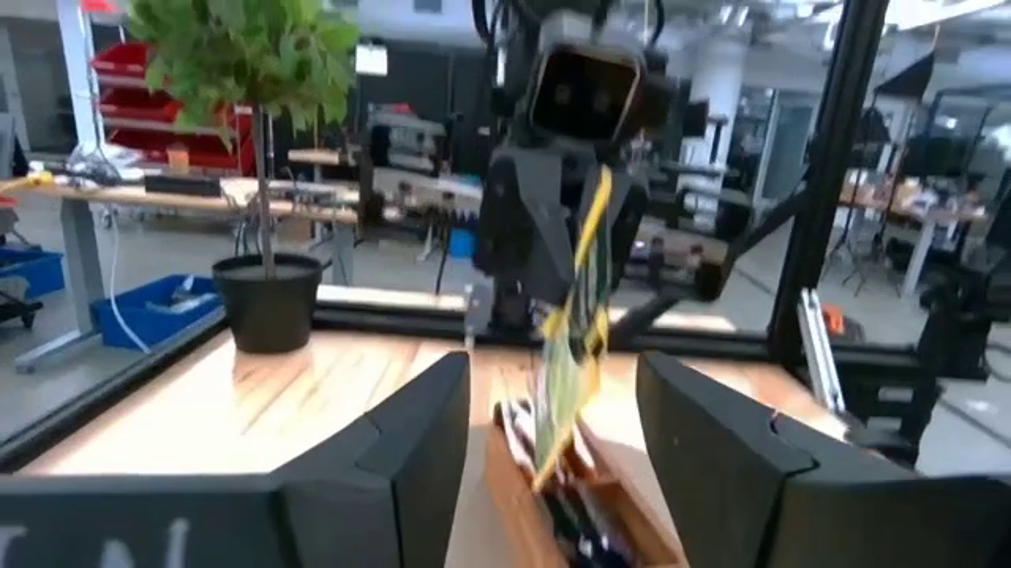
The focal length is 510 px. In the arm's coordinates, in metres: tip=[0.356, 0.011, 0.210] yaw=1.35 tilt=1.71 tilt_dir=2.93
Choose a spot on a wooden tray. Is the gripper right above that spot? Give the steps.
Wooden tray: pixel (522, 513)
Spot straight below the gripper: below the image
Error right in the image ≈ 0.012 m
Error up in the image ≈ 0.177 m
Image right, in the arm's axes = (cos(yaw), sin(yaw)) = (cos(1.35), sin(1.35)) = (0.219, 0.976)
Image up, in the arm's axes = (-sin(yaw), cos(yaw)) = (-0.976, 0.219)
Move = error right × image right + error up × image up = 0.012 × (0.219, 0.976) + 0.177 × (-0.976, 0.219) = (-0.170, 0.050) m
Target = tip + move = (0.356, 0.011) + (-0.170, 0.050) = (0.186, 0.061) m
Length of the move = √((-0.170)² + 0.050²) = 0.177 m
Lined up (within 0.02 m)? 0.177 ≥ 0.02, so no
